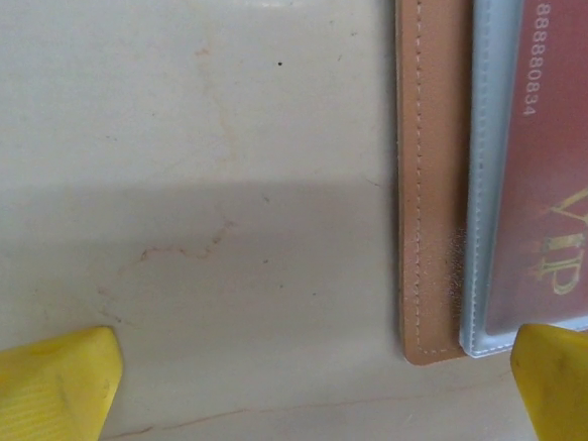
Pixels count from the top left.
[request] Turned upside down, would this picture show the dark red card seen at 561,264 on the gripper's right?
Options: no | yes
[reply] no
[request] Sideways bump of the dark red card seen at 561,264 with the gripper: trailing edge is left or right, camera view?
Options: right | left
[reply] left
